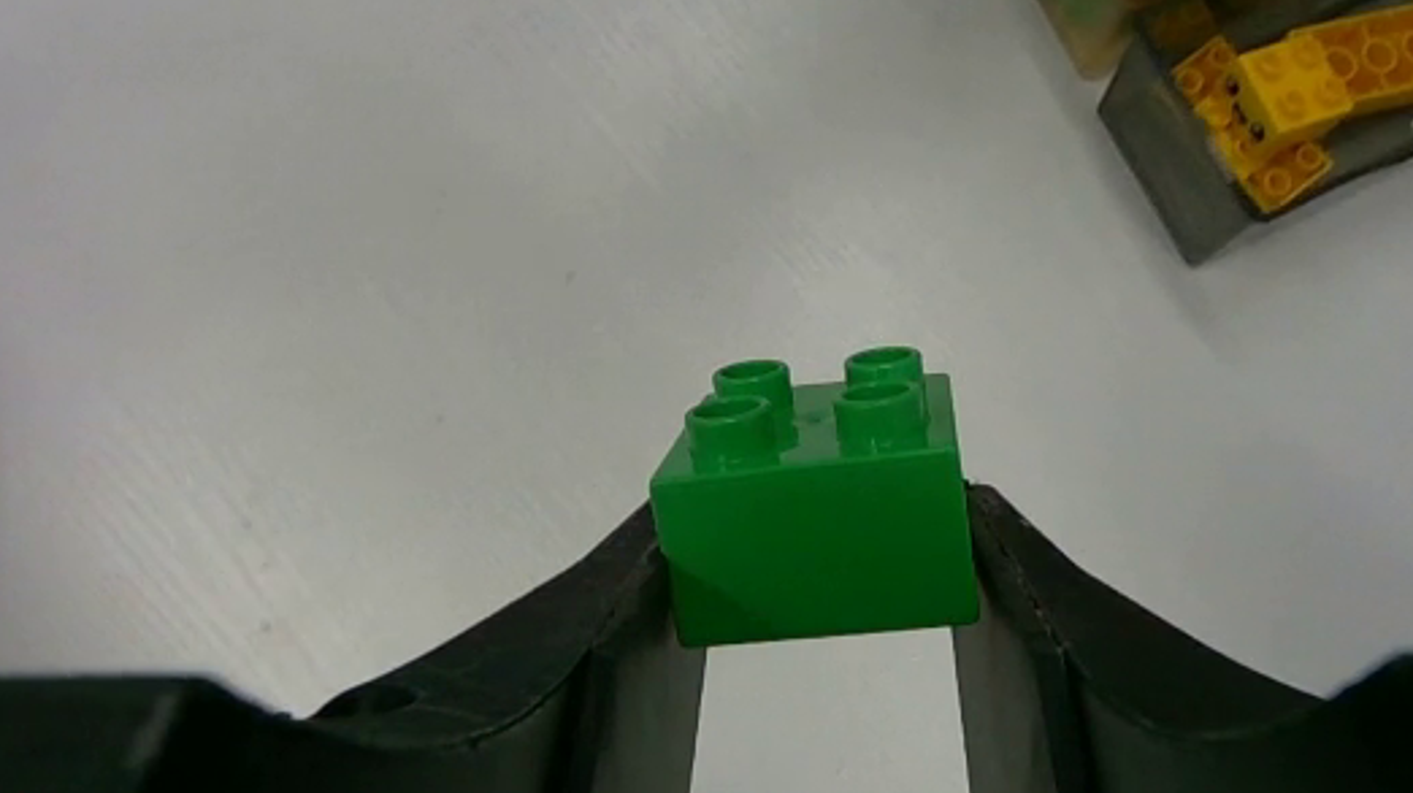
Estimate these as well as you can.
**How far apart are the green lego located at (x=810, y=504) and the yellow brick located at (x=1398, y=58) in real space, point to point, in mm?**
~367 mm

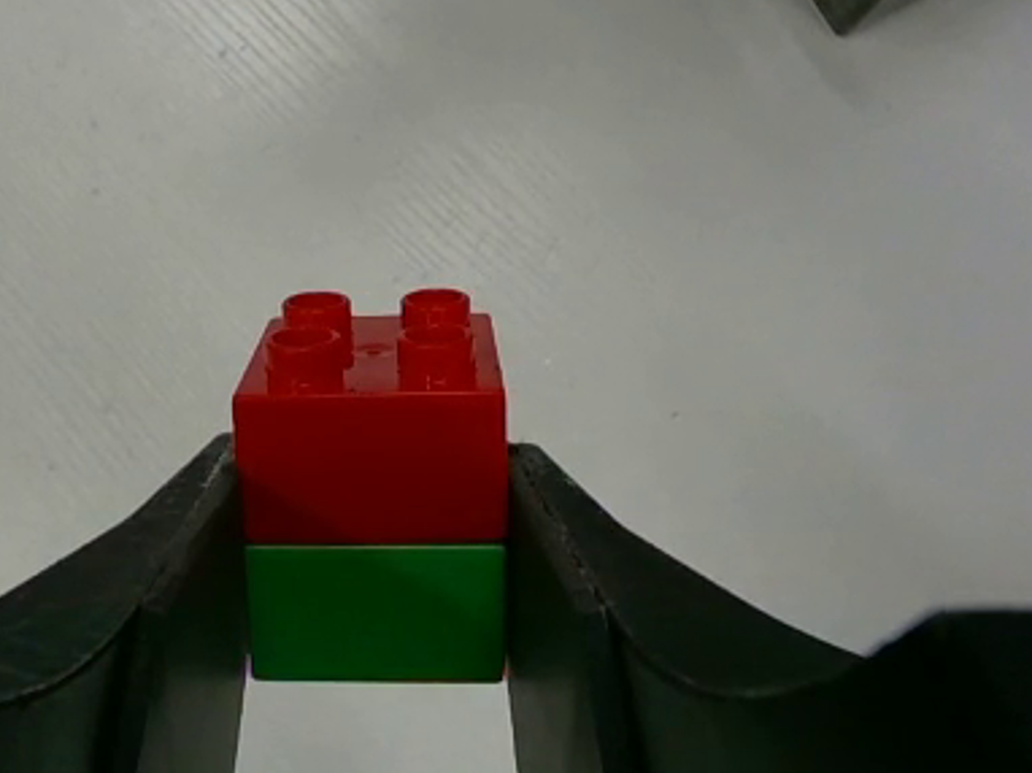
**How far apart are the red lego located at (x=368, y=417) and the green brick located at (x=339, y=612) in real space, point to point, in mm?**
~25 mm

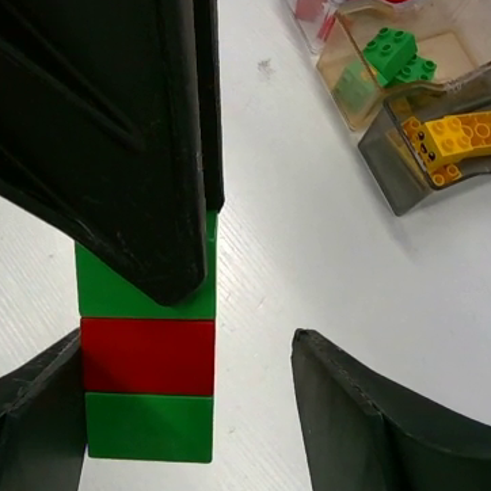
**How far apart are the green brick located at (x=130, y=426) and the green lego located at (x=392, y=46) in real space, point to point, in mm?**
~412 mm

